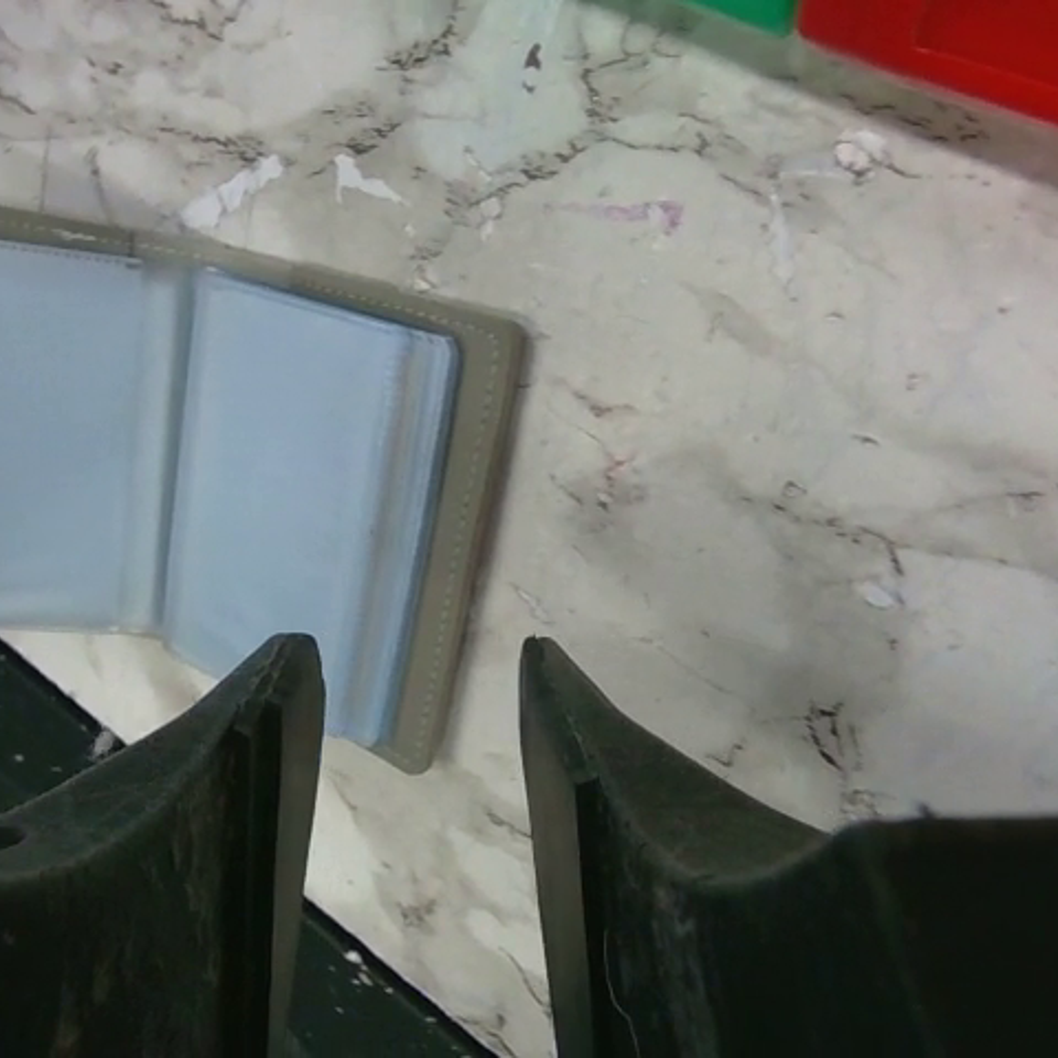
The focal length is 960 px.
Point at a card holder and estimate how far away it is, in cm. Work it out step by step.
Position in the image: (195, 419)
Opposite edges: (129, 630), (220, 247)
Size in the image = √((220 − 129)² + (630 − 247)²) = 394 px
Actual size ≈ 9.9 cm
Distance = focal length × actual size ÷ size in the image = 960 × 9.9 ÷ 394 = 24.1 cm
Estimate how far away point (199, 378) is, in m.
0.22
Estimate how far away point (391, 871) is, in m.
0.24
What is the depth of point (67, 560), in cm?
23.4
